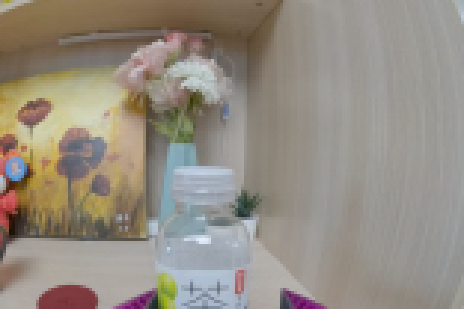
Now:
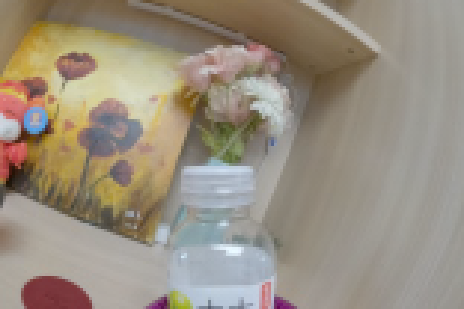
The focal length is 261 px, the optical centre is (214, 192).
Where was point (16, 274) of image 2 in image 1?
[31, 293]
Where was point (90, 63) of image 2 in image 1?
[45, 105]
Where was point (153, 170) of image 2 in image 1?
[126, 174]
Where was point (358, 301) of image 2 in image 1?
[332, 220]
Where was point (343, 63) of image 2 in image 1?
[261, 18]
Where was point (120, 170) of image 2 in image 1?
[99, 184]
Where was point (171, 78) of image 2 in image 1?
[115, 91]
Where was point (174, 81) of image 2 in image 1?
[119, 92]
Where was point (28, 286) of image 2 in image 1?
[42, 298]
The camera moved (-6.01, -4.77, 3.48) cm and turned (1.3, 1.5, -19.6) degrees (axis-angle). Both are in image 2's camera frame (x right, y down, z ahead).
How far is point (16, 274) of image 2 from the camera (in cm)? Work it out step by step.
Match in image 1: (31, 293)
Lens distortion: too large to triangulate
Depth by eye ≈ 23.4 cm
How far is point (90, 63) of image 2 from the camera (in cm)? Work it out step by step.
Match in image 1: (45, 105)
Lens distortion: too large to triangulate
Depth by eye ≈ 46.3 cm
